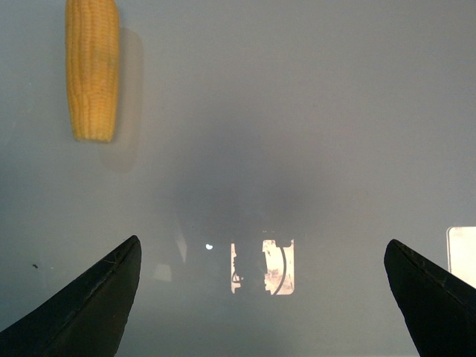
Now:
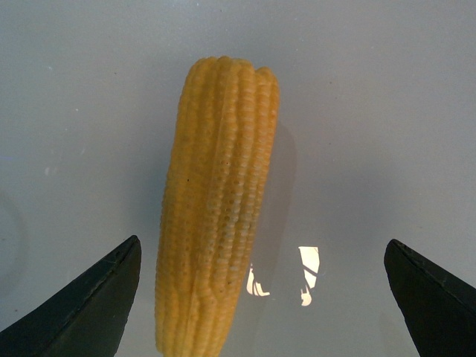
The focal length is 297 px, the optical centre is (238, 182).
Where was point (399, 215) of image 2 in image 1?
[199, 62]
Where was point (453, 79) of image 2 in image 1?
out of view
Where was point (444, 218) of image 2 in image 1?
[223, 60]
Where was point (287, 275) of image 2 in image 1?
[146, 105]
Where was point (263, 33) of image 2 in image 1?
out of view
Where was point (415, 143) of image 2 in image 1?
[201, 25]
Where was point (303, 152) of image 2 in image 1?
[143, 40]
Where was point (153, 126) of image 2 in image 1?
[59, 42]
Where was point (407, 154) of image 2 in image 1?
[198, 32]
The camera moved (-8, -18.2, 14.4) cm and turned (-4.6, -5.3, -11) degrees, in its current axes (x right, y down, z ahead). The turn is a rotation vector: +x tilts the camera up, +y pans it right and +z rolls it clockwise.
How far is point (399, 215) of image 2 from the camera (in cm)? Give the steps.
Same point in image 1: (199, 62)
Lens distortion: small
Without the rotation = (199, 62) rotated by (4.6, 5.3, 11) degrees = (252, 31)
Shift in y = 31 - 215 = -184 px
Pixels from centre = 31 - 182 = -151 px
Depth = (focal length * move down - pixels from centre * move ahead) / shift = (297 * (-18.2) - (-151) * 14.4) / (-184) = (-5405.4 - (-2174.4)) / (-184) = -3231 / (-184) = 17.6 cm
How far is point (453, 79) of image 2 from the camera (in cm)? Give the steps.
Same point in image 1: out of view, so can't triangulate
Estimated depth: about 17.6 cm
